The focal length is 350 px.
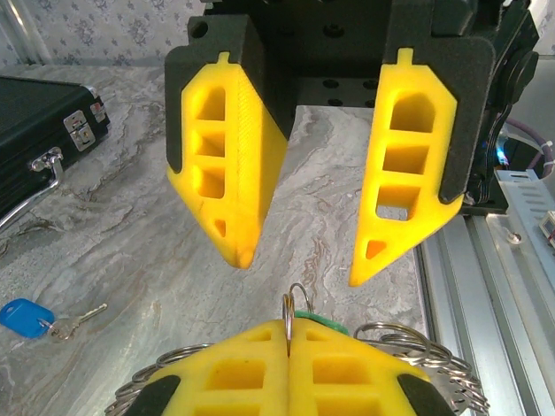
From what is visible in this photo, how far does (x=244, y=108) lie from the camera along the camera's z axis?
0.106m

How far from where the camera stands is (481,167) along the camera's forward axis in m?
0.329

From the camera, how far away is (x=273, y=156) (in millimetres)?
136

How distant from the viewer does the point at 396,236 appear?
0.307ft

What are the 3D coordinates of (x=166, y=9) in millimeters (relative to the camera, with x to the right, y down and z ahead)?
(-202, -363, 632)

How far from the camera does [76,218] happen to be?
1.121 feet

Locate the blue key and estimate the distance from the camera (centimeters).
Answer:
(25, 317), 25.7 centimeters

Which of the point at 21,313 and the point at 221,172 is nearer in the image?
the point at 221,172

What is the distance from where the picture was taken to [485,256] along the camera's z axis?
28.6 cm

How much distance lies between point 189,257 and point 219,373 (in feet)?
0.781

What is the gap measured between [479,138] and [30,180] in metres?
0.450

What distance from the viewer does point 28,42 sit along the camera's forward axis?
0.712 metres

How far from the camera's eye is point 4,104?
382 millimetres

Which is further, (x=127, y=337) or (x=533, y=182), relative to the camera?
(x=533, y=182)

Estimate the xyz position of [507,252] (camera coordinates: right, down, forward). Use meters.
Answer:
(0.193, 0.037, 0.286)

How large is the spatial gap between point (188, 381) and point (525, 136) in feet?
1.565

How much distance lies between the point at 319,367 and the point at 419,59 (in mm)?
77

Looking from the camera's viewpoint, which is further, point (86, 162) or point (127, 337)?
point (86, 162)
